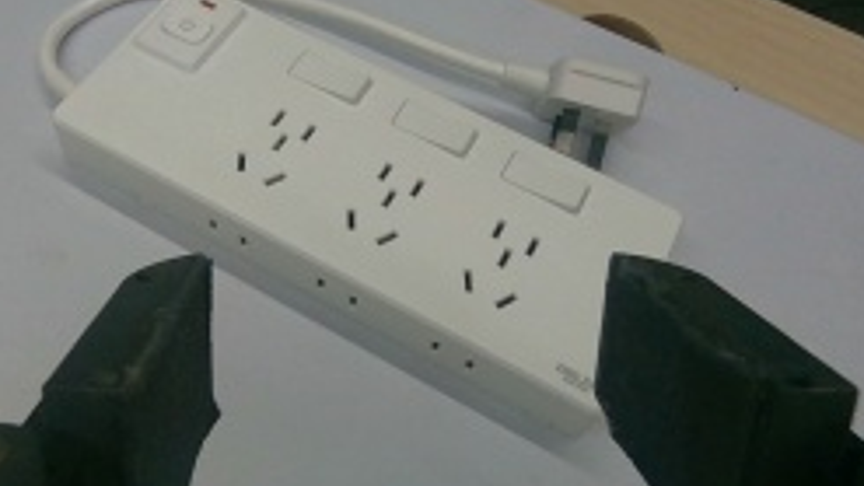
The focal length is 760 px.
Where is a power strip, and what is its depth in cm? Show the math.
Pixel: (383, 208)
Edge pixels: (303, 308), (415, 86)
Size in pixels = √((415 − 303)² + (308 − 86)²) = 249 px
True size ≈ 9.3 cm
Distance from the camera = focal length × true size ÷ size in pixels = 760 × 9.3 ÷ 249 = 28.4 cm
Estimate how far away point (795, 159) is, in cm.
31.0
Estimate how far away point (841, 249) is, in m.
0.292
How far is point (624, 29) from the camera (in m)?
0.372
